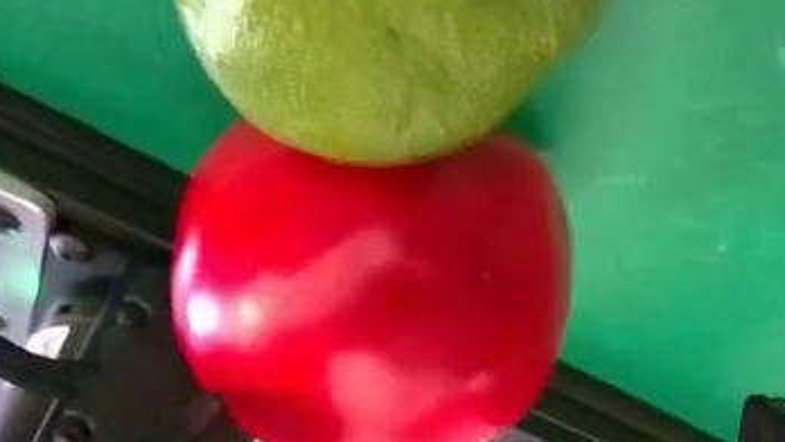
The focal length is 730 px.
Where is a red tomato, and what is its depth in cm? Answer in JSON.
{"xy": [368, 280], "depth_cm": 10.0}
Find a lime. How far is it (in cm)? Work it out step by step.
Pixel: (384, 1)
Edge pixels: (186, 25), (589, 25)
Size in the image = 589 - 186 = 403 px
Actual size ≈ 4.5 cm
Depth = focal length · actual size / size in the image = 730 · 4.5 / 403 = 8.2 cm
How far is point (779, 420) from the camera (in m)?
0.10
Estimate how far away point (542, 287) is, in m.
0.11
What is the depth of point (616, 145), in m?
0.14
